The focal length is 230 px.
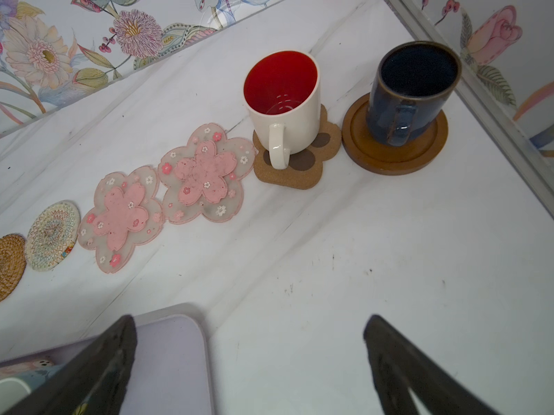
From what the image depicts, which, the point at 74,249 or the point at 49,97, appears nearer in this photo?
the point at 74,249

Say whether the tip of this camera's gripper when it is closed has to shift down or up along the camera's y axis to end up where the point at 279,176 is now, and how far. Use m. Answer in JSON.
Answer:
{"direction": "up", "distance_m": 0.084}

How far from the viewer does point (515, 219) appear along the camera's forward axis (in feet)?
0.834

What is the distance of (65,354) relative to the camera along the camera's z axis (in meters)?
0.274

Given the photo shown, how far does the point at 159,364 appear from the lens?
0.845ft

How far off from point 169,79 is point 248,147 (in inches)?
8.83

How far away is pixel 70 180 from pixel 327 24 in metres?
0.501

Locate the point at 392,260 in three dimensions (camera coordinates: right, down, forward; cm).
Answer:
(11.6, 5.0, 25.9)

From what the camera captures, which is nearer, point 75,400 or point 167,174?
point 75,400

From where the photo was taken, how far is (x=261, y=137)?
278 mm

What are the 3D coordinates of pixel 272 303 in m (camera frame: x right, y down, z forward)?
(-0.007, 0.098, 0.262)

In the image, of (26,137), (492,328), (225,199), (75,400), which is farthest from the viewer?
(26,137)

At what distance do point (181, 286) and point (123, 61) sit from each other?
0.463 meters

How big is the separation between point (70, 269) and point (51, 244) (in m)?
0.060

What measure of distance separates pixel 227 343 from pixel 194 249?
0.110 m

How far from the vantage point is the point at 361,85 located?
0.327 m

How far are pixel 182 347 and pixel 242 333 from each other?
0.072 meters

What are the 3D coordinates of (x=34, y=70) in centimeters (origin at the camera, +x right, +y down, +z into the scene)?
(-49.0, -26.0, 39.9)

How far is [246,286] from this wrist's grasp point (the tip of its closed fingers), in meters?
0.182

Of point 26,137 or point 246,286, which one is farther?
point 26,137

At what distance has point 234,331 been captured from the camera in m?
0.260

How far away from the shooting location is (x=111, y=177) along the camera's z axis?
0.352m

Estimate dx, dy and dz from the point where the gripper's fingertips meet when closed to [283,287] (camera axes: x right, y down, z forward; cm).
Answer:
(1.9, 3.7, 17.0)

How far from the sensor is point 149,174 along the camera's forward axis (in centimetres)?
33.9

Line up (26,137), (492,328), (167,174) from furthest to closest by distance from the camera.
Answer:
(26,137) → (167,174) → (492,328)

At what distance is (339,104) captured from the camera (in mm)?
324

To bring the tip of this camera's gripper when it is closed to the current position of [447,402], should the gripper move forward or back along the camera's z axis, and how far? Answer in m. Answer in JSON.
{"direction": "back", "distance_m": 0.030}
